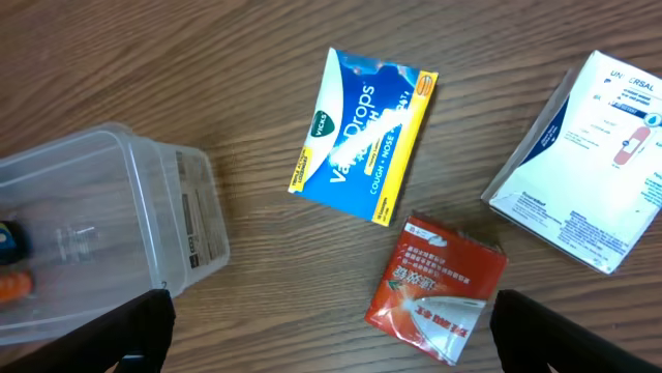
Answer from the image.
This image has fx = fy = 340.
Prompt: If I slice the image with a vertical cut through the gripper, which piece, right or left, would not contain the packet at x=445, y=269?
Response: left

Prompt: Which side of the gripper, from the camera's view, would an incorrect description put the packet at x=445, y=269 on, right or left?
Response: left

